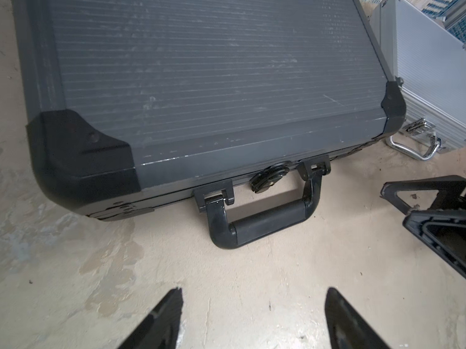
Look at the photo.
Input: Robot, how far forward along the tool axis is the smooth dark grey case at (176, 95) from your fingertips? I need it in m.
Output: Around 0.095 m
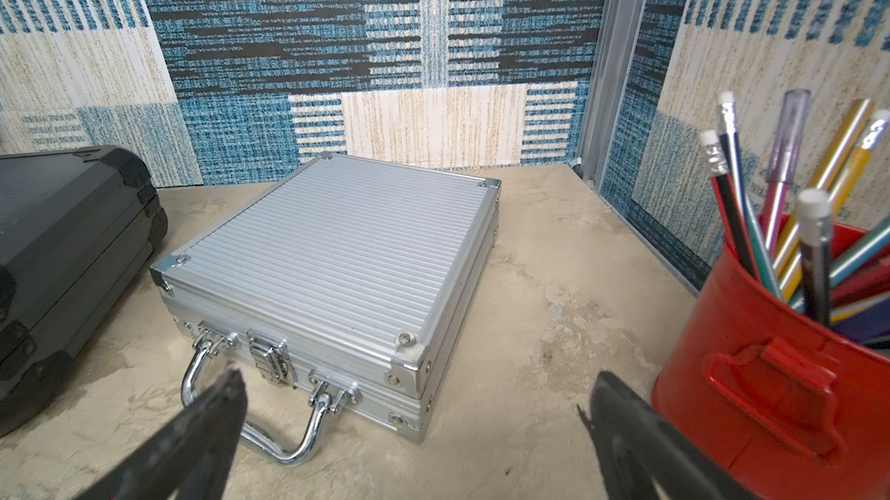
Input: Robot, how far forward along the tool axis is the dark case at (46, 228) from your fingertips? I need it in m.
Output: Around 0.139 m
